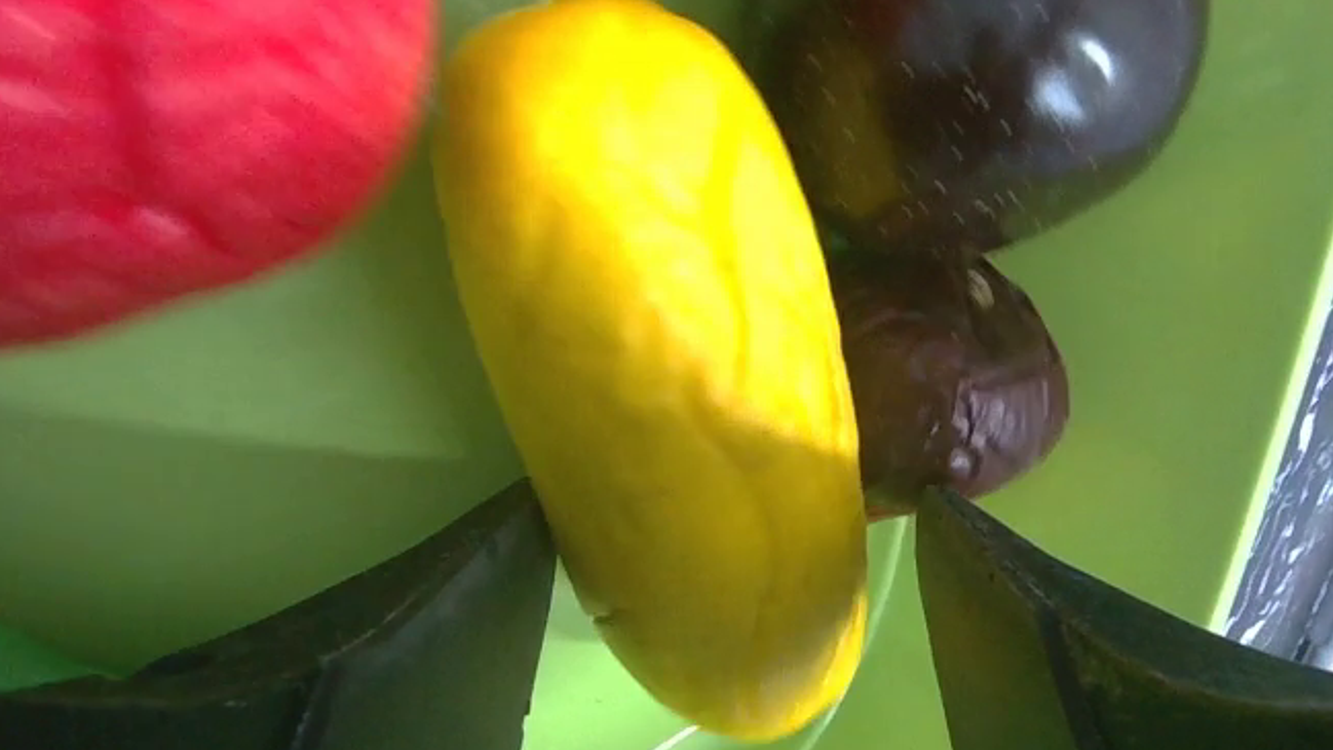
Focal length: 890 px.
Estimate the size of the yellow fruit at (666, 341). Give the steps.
True size ≈ 10.1 cm
Opposite edges: (536, 5), (813, 717)
Size in the image = √((813 - 536)² + (717 - 5)²) = 764 px
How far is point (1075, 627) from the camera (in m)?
0.086
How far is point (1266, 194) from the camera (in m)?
0.141
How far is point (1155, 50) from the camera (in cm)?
11.5
